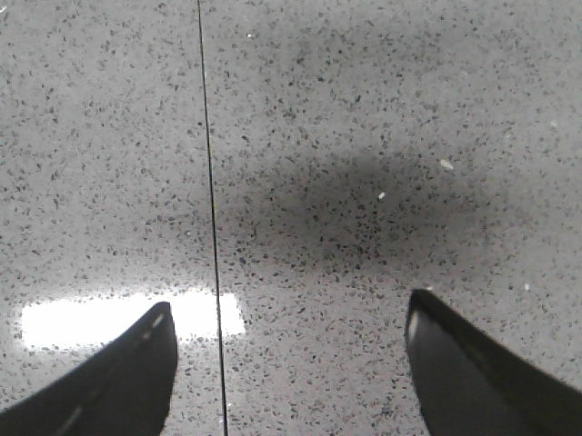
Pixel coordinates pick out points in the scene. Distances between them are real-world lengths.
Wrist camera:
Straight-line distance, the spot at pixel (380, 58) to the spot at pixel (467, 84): 49 millimeters.
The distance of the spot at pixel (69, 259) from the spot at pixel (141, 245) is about 35 millimeters.
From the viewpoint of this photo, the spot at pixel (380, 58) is 235 millimeters away.
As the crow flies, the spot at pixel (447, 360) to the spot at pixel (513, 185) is 179 millimeters.
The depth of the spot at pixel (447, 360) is 90 millimeters.
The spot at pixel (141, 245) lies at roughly 227 millimeters from the camera.
